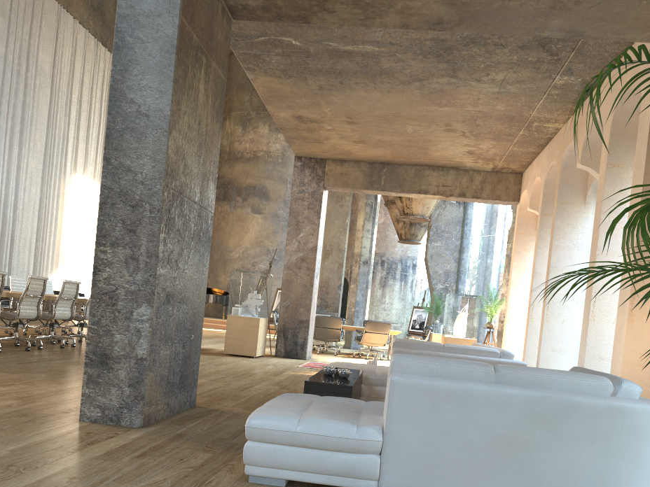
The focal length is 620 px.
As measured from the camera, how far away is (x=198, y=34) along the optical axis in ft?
15.4

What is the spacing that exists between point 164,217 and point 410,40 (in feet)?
12.6

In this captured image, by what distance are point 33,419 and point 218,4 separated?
133 inches

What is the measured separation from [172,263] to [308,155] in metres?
7.79

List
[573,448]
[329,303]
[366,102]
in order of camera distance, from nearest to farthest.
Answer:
[573,448] < [366,102] < [329,303]

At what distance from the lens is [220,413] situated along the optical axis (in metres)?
4.85

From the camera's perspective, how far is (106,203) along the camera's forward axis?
4.22 m

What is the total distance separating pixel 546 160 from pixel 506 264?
21.2ft

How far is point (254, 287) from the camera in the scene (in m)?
44.6

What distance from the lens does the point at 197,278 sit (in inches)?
195

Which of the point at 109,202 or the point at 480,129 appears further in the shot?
the point at 480,129

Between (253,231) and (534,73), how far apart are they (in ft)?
63.4

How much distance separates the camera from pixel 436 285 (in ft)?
58.5

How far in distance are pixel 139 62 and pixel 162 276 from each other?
142 cm

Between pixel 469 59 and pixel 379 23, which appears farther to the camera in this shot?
pixel 469 59

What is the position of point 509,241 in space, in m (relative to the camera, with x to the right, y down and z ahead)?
(4.70, -0.04, 15.80)

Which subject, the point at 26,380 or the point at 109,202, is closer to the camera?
the point at 109,202

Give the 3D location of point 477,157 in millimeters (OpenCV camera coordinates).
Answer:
(2620, -1452, 10876)

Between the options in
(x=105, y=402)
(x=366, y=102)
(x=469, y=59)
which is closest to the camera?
(x=105, y=402)

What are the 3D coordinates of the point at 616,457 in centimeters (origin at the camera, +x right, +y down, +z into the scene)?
(137, 100, 277)

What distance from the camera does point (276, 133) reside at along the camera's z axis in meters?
26.3

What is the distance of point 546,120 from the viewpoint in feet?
28.6

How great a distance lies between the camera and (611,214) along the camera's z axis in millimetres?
6600
